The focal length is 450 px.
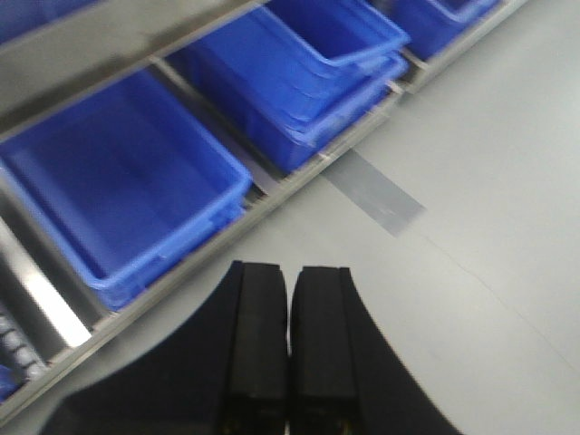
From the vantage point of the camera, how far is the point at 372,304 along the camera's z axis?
1.21 meters

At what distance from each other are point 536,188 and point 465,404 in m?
0.74

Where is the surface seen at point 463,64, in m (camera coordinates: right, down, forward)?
(0.720, -0.521, 1.762)

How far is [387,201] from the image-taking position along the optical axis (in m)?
1.39

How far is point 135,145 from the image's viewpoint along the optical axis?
1039 mm

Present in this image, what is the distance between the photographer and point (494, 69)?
1.75 meters

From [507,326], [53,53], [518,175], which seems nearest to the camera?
[53,53]

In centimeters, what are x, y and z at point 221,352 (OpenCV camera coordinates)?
(-1.1, 2.9, 8.5)

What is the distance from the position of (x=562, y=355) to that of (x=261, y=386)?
1330 mm

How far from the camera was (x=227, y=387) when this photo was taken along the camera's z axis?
0.08 metres

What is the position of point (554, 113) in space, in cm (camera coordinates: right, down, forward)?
(98.7, -30.2, 162.0)

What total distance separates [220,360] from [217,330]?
0.01 meters

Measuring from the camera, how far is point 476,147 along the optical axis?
1.52 meters

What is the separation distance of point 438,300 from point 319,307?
1216 mm

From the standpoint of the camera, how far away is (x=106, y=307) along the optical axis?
88.1cm

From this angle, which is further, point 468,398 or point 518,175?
point 518,175

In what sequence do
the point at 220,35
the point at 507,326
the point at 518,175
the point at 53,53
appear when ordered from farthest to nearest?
the point at 518,175 > the point at 507,326 > the point at 220,35 > the point at 53,53

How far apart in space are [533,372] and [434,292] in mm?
291

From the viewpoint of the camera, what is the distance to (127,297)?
2.748ft

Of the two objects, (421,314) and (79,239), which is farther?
(421,314)

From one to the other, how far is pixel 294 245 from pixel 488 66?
1102 mm

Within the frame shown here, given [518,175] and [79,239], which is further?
[518,175]

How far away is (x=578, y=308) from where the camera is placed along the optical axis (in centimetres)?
120.8
